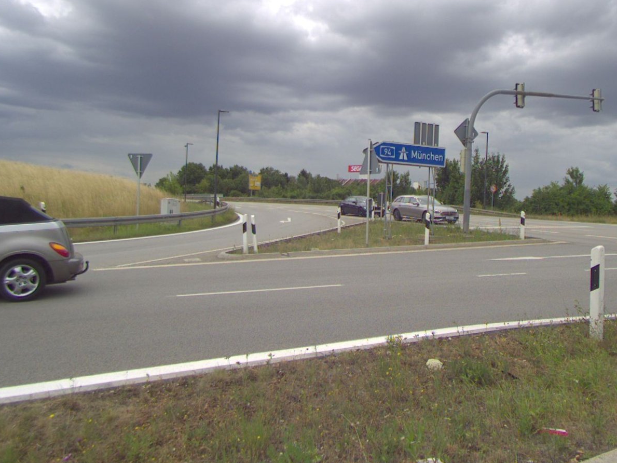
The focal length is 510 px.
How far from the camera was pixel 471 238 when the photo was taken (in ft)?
54.1

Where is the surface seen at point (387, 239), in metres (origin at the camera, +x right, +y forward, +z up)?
(2.69, 17.11, -0.25)

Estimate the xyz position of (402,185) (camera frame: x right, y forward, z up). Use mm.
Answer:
(12437, 66097, 5750)

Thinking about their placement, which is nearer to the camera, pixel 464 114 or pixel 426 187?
pixel 464 114

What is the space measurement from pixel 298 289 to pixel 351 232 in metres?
12.1

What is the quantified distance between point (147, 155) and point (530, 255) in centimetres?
1581

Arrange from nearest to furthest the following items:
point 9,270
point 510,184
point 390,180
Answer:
point 9,270 < point 510,184 < point 390,180

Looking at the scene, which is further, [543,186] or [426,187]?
[426,187]

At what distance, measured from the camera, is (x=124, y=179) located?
117ft

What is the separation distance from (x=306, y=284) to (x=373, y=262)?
3.18 m

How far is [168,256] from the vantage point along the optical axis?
12.5 m

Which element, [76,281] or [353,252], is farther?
[353,252]

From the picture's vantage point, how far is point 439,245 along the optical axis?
15139 millimetres

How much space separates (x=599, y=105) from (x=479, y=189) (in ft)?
94.7

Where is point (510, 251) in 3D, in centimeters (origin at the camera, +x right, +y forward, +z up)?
(568, 1409, -53)

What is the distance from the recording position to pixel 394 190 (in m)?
66.8

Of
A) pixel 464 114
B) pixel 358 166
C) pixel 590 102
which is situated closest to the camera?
pixel 358 166

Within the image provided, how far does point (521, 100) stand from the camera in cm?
2161

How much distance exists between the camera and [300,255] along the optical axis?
1301 centimetres

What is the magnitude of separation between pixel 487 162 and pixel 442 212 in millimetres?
26532

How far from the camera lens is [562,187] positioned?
43.6 metres

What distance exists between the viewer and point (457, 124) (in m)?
19.7

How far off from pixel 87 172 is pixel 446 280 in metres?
28.0
